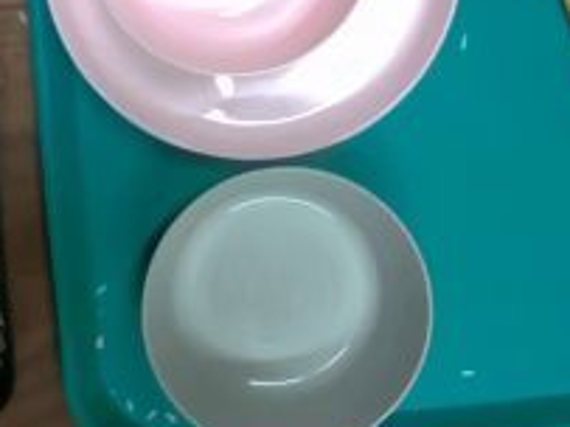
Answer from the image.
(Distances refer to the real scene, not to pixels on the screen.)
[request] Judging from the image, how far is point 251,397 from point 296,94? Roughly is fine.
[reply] 5 in.
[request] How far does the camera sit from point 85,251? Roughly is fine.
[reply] 16 in.
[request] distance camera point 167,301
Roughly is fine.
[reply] 16 in.
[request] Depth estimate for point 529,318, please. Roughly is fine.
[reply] 18 in.
